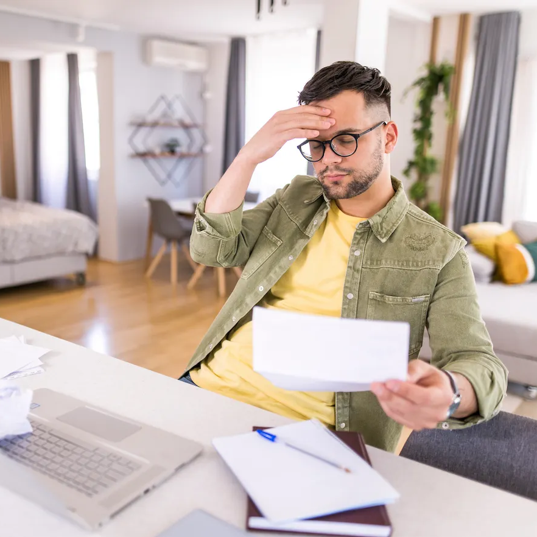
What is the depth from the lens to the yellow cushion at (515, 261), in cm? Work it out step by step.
Edge pixels: (515, 243), (515, 284)
Physical size parallel to the image plane ≈ 26.2 cm
Apparent size = 284 - 243 = 41 px
Focal length ≈ 600 px
Distance = focal length * physical size / apparent size = 600 * 26.2 / 41 = 383.4 cm
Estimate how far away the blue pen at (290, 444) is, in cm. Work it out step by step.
Edge pixels: (255, 428), (347, 472)
Physical size parallel to the image plane ≈ 17.3 cm
Apparent size = sqrt((347 - 255)^2 + (472 - 428)^2) = 102 px
Distance = focal length * physical size / apparent size = 600 * 17.3 / 102 = 101.8 cm
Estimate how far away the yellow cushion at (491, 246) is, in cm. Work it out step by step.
Edge pixels: (483, 255), (512, 230)
Physical size parallel to the image plane ≈ 25.3 cm
Apparent size = sqrt((512 - 483)^2 + (255 - 230)^2) = 38 px
Distance = focal length * physical size / apparent size = 600 * 25.3 / 38 = 399.5 cm
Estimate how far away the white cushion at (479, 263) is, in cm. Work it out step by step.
Edge pixels: (469, 244), (482, 283)
Physical size parallel to the image plane ≈ 26.0 cm
Apparent size = sqrt((482 - 469)^2 + (283 - 244)^2) = 41 px
Distance = focal length * physical size / apparent size = 600 * 26.0 / 41 = 380.5 cm
